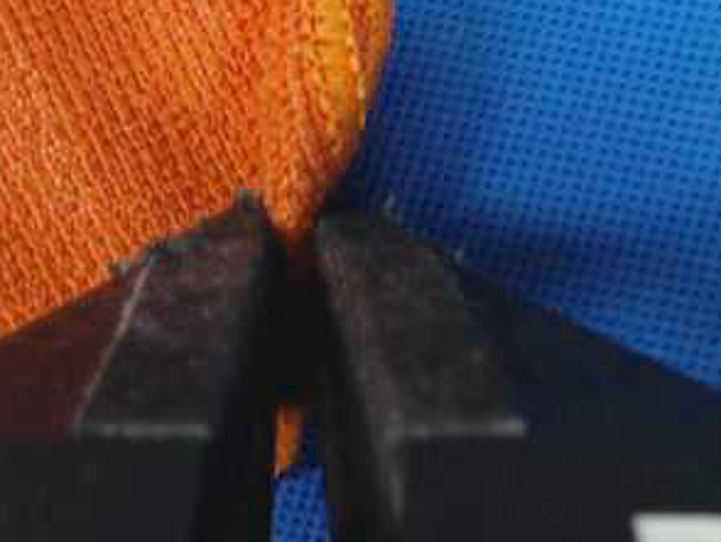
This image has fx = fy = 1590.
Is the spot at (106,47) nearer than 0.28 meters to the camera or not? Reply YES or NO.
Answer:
YES
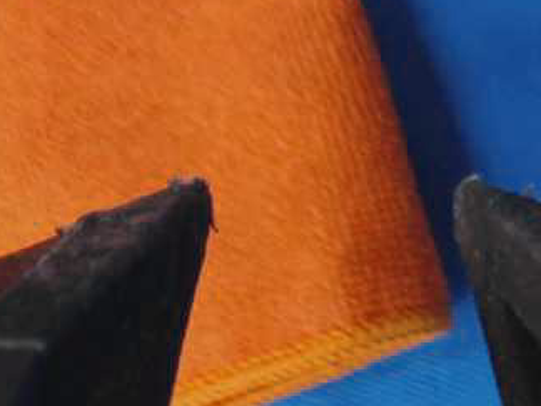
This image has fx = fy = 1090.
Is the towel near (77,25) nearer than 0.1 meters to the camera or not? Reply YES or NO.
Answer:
NO
